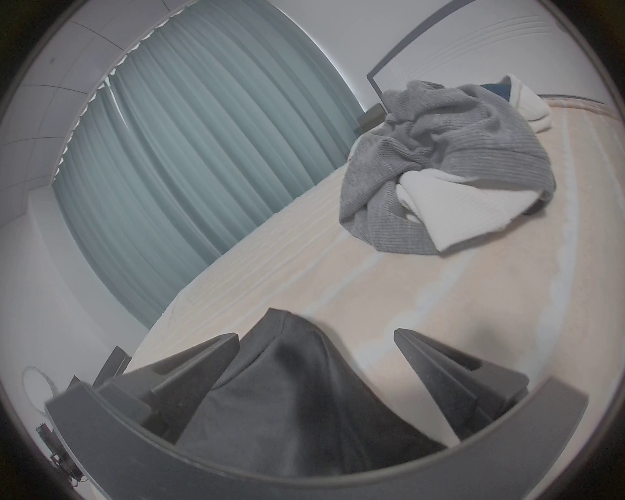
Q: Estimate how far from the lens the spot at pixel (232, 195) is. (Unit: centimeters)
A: 119.6 cm.
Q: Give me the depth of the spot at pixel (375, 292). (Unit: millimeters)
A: 132 mm.
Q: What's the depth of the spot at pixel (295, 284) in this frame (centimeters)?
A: 21.6 cm.
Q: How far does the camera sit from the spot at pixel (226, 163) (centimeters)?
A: 110.5 cm.
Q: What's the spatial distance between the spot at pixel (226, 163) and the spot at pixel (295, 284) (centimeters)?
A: 129.0 cm.
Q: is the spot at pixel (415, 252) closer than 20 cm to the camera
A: Yes.
